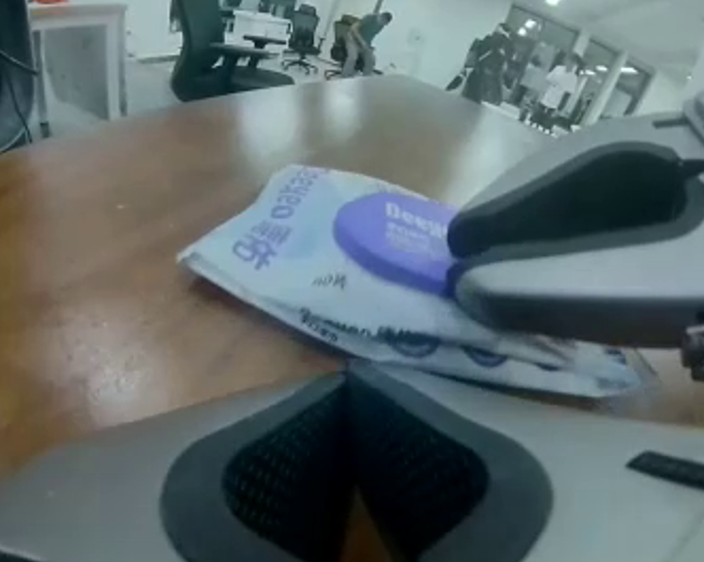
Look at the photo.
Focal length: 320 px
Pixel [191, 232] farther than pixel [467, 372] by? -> 1.2 inches
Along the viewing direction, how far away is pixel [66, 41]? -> 33.8 inches
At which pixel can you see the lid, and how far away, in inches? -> [391, 236], 5.0 inches
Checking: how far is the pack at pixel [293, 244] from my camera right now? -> 5.1 inches
